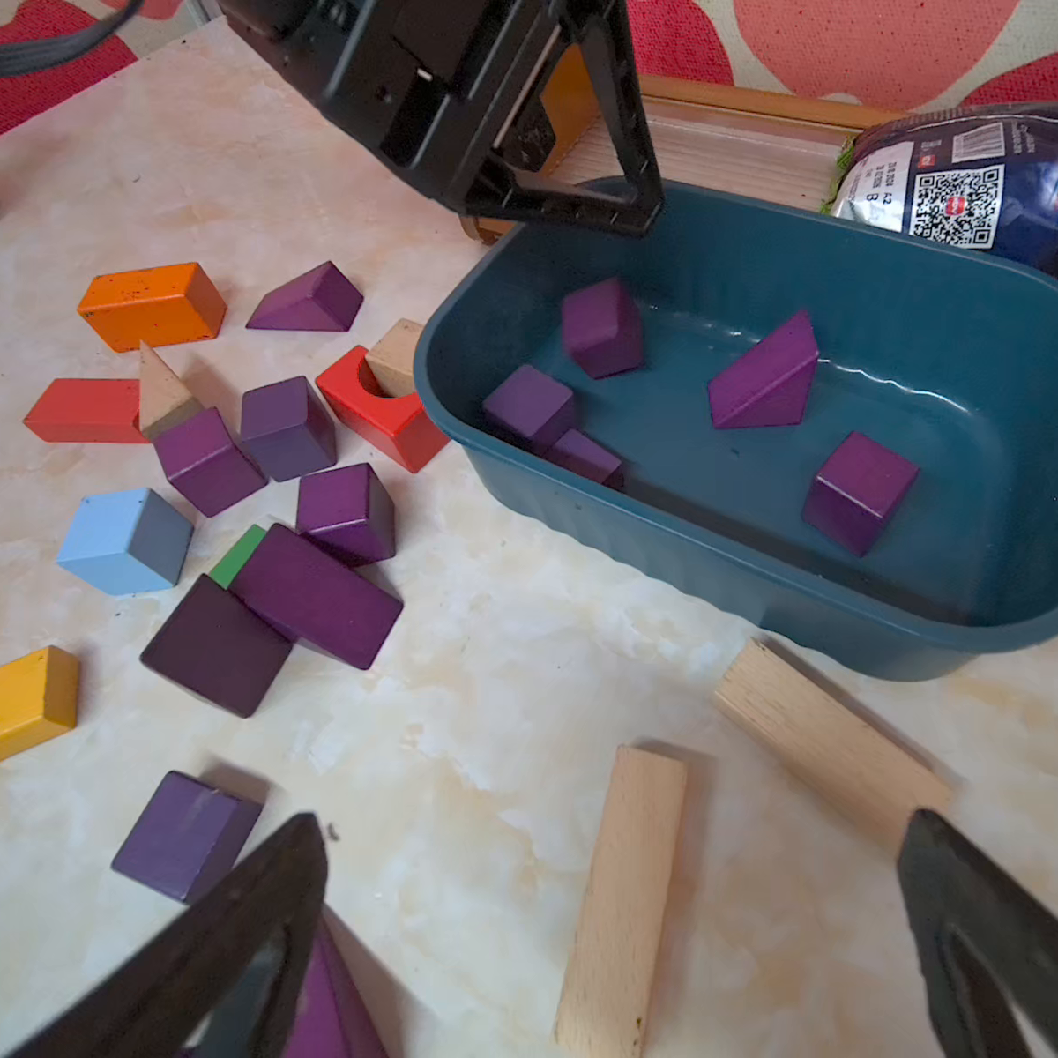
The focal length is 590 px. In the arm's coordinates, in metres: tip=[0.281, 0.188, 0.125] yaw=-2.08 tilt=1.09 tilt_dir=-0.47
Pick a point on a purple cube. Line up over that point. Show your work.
Purple cube: pixel (863, 479)
Going straight down, the gripper lands at: (629, 901)
Error right in the picture ≈ 0.090 m
Error up in the picture ≈ 0.127 m
Picture right, in the arm's axes = (cos(yaw), sin(yaw)) = (cos(-2.08), sin(-2.08)) = (-0.487, -0.873)
Picture up, in the arm's axes = (-sin(yaw), cos(yaw)) = (0.873, -0.487)
Move = error right * picture right + error up * picture up = 0.090 * (-0.487, -0.873) + 0.127 * (0.873, -0.487) = (0.067, -0.140) m
Goal = tip + move = (0.281, 0.188) + (0.067, -0.140) = (0.348, 0.048) m
Distance to move = sqrt(0.067^2 + (-0.140)^2) = 0.155 m
Lined up to begin with (within 0.02 m)? 0.155 >= 0.02, so no
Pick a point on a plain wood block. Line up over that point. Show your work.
Plain wood block: pixel (611, 964)
Going straight down, the gripper lands at: (629, 901)
Error right in the picture ≈ -0.006 m
Error up in the picture ≈ -0.015 m
Picture right, in the arm's axes = (cos(yaw), sin(yaw)) = (cos(-2.08), sin(-2.08)) = (-0.487, -0.873)
Picture up, in the arm's axes = (-sin(yaw), cos(yaw)) = (0.873, -0.487)
Move = error right * picture right + error up * picture up = -0.006 * (-0.487, -0.873) + (-0.015) * (0.873, -0.487) = (-0.010, 0.013) m
Goal = tip + move = (0.281, 0.188) + (-0.010, 0.013) = (0.271, 0.201) m
Distance to move = sqrt((-0.010)^2 + 0.013^2) = 0.016 m
Lined up to begin with (within 0.02 m)? 0.016 < 0.02, so yes
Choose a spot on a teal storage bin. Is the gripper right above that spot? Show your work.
Teal storage bin: pixel (975, 368)
Going straight down, the gripper lands at: (629, 901)
Error right in the picture ≈ 0.154 m
Error up in the picture ≈ 0.187 m
Picture right, in the arm's axes = (cos(yaw), sin(yaw)) = (cos(-2.08), sin(-2.08)) = (-0.487, -0.873)
Picture up, in the arm's axes = (-sin(yaw), cos(yaw)) = (0.873, -0.487)
Move = error right * picture right + error up * picture up = 0.154 * (-0.487, -0.873) + 0.187 * (0.873, -0.487) = (0.088, -0.226) m
Goal = tip + move = (0.281, 0.188) + (0.088, -0.226) = (0.369, -0.038) m
Distance to move = sqrt(0.088^2 + (-0.226)^2) = 0.243 m
Lined up (within 0.02 m)? 0.243 >= 0.02, so no
